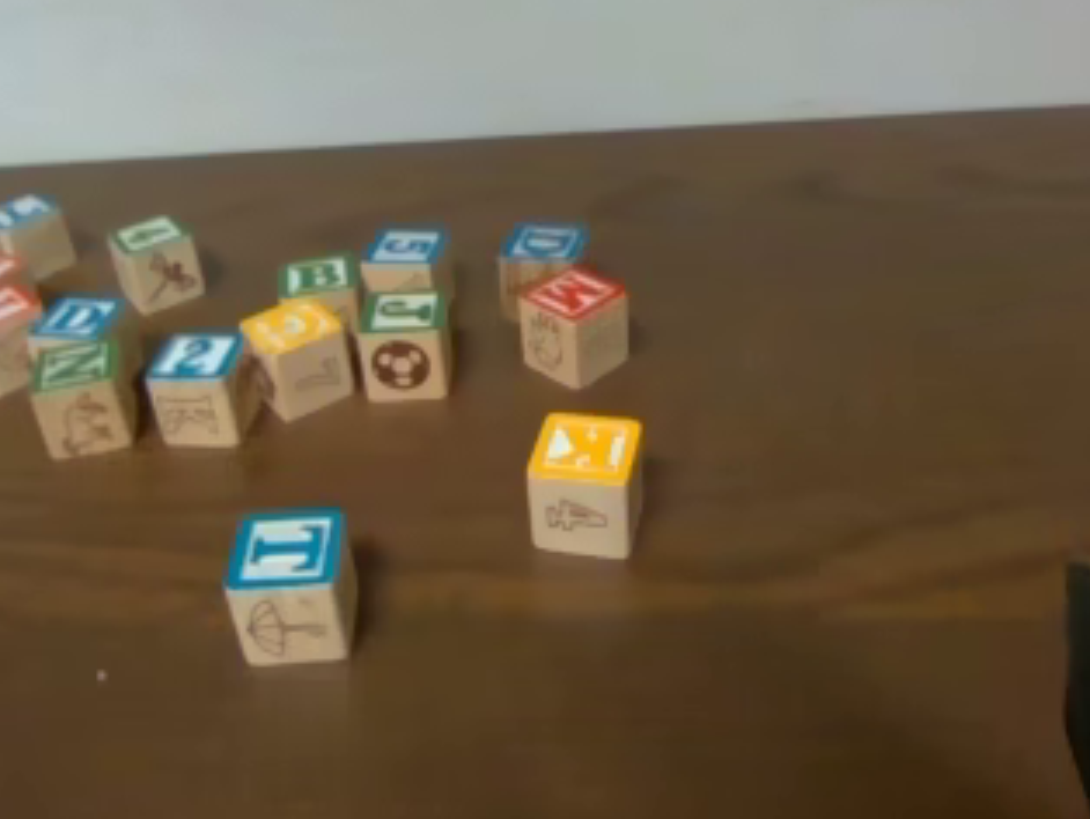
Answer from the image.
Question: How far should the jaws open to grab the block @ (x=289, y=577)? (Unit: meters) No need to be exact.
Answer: About 0.03 m.

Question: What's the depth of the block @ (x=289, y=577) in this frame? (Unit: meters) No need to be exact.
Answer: Around 0.30 m.

